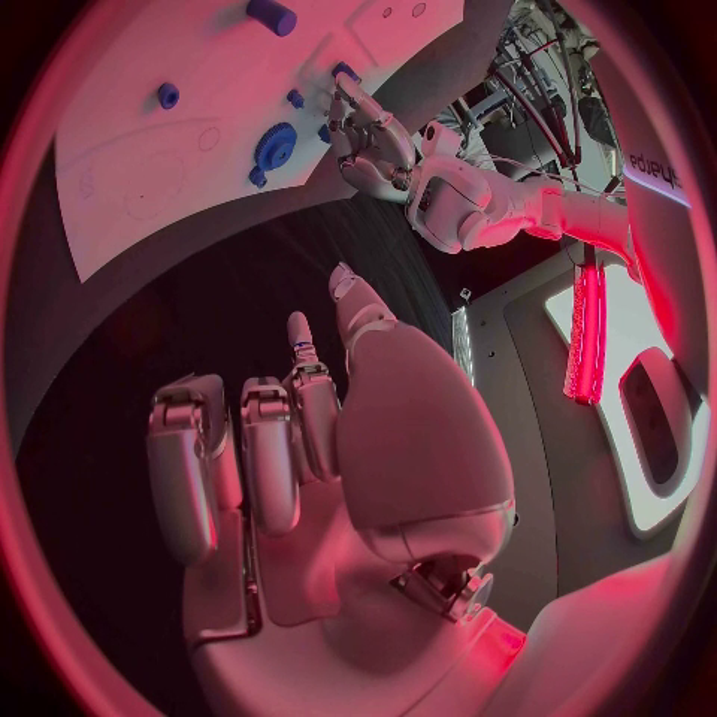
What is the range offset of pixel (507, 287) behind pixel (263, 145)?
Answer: approx. 202.0 cm
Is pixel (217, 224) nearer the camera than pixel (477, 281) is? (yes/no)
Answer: yes
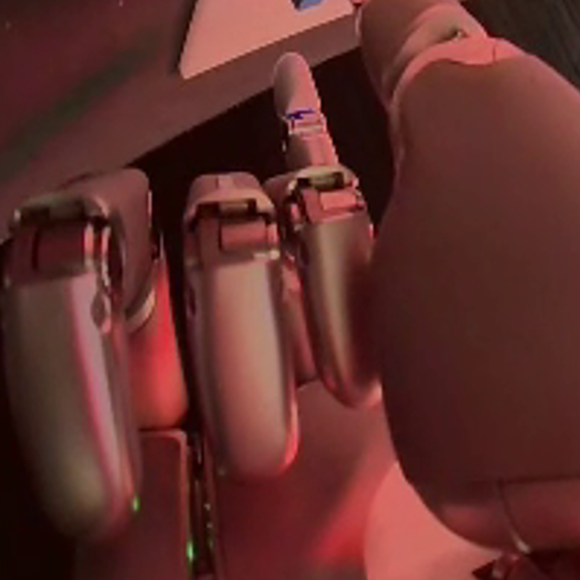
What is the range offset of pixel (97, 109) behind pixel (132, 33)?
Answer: approx. 3.5 cm
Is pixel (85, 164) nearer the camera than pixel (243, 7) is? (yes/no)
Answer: no
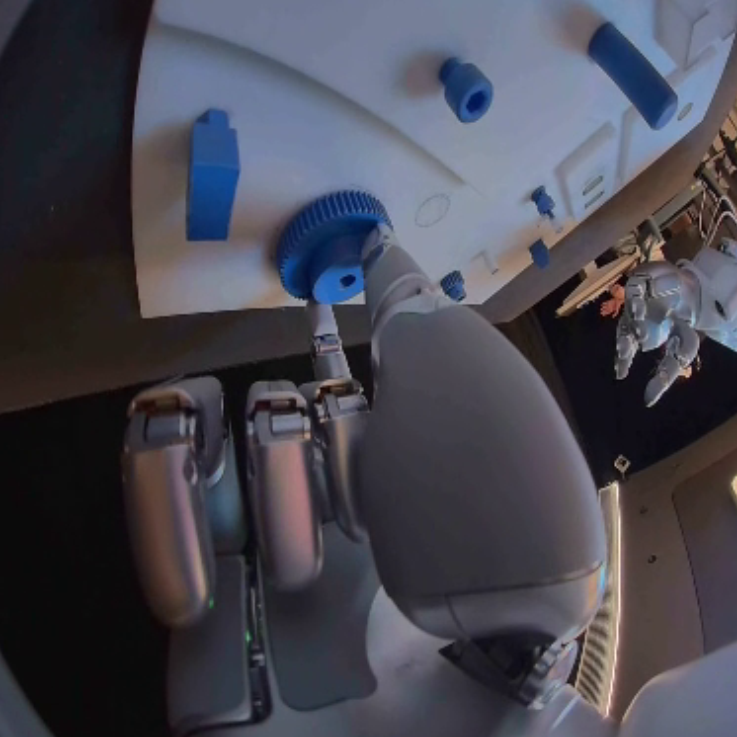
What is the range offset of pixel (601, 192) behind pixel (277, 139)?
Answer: approx. 10.3 cm
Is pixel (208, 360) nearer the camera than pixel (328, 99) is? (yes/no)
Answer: no
